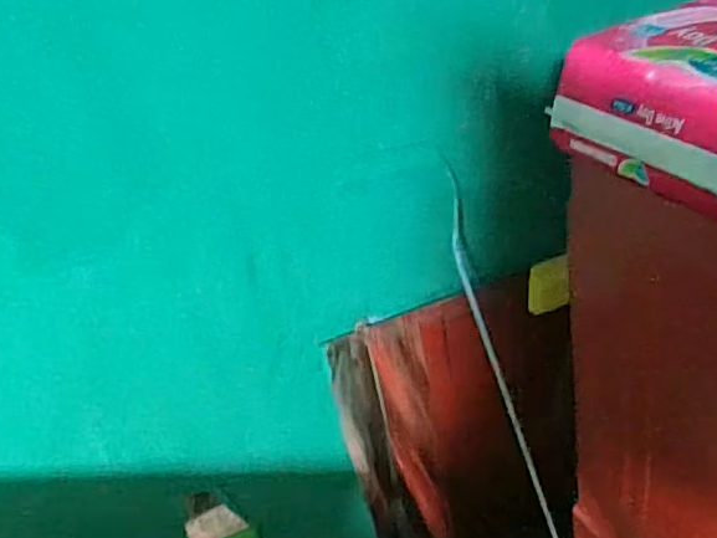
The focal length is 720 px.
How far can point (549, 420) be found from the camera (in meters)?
0.926

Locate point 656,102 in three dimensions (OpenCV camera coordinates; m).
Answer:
(0.199, -0.111, 0.460)

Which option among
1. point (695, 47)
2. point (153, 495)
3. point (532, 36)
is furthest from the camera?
point (153, 495)

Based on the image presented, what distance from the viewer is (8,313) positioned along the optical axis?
2.456ft

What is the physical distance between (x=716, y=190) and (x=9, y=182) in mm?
603

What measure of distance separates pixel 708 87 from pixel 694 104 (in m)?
0.013

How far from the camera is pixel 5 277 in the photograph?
2.425 feet

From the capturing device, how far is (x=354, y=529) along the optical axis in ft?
3.677

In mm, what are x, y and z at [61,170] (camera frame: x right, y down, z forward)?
(-267, -88, 721)

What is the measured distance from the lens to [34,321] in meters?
0.758

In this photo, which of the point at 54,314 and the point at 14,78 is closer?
the point at 14,78

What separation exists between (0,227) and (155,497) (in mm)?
372

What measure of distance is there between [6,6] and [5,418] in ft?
1.263

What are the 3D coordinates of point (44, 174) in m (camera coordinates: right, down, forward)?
(-0.280, -0.084, 0.717)

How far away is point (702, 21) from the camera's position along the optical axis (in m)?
0.523

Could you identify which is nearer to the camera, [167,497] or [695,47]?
[695,47]

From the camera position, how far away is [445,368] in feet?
4.005

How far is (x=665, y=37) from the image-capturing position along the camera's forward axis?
503 mm

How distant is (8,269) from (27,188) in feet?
0.268

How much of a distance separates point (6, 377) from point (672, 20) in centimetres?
68.9

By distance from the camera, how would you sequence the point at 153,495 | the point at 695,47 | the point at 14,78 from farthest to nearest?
the point at 153,495
the point at 14,78
the point at 695,47

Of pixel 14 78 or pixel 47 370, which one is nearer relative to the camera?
pixel 14 78

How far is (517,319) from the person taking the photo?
3.055 ft
